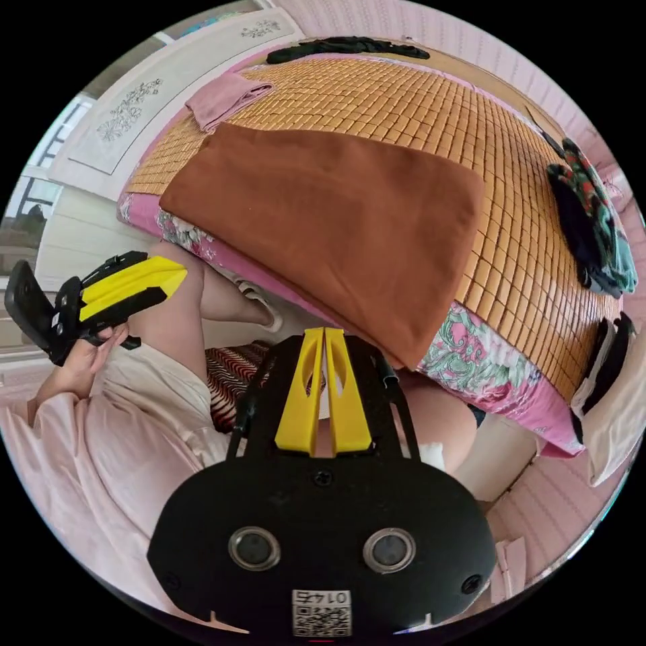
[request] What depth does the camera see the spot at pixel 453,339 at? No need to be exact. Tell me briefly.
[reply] The spot at pixel 453,339 lies at roughly 21 cm from the camera.
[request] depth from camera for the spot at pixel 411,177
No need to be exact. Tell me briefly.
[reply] The camera is separated from the spot at pixel 411,177 by 19 cm.
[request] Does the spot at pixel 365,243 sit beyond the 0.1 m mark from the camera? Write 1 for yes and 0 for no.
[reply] 1
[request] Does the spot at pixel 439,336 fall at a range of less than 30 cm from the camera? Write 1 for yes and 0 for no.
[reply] 1
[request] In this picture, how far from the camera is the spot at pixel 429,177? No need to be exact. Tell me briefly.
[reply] Seen from the camera, the spot at pixel 429,177 lies at a depth of 18 cm.
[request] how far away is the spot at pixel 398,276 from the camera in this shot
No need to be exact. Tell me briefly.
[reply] The z-distance from the camera to the spot at pixel 398,276 is 21 cm.
